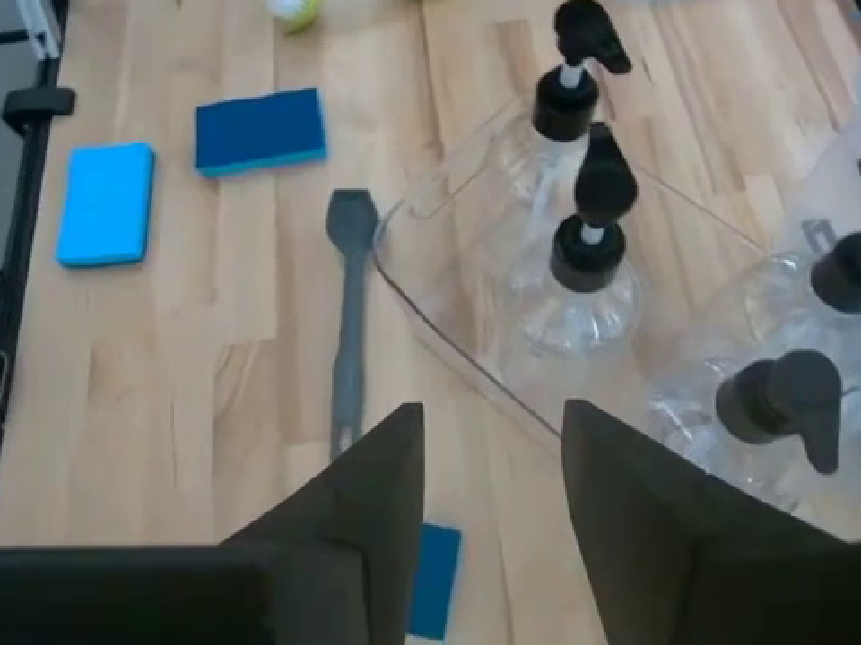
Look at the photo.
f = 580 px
How long is the sponge @ (x=257, y=133) from one end to the other? Measure in inches. Digits only. Answer: 4.1
What's the depth of the sponge @ (x=257, y=133) in this frame? Measure in inches. Digits only. Answer: 18.7
